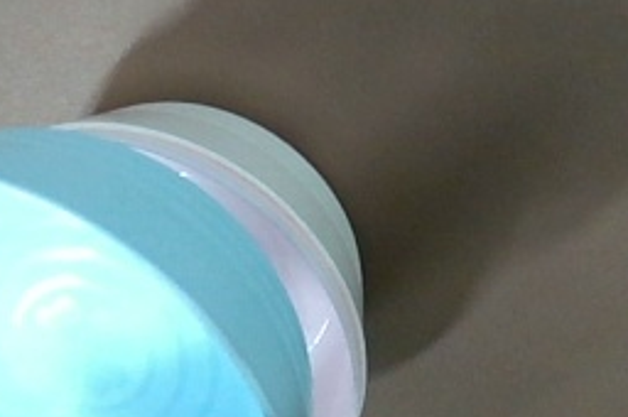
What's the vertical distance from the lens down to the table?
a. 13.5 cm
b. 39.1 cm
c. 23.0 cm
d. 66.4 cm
c. 23.0 cm
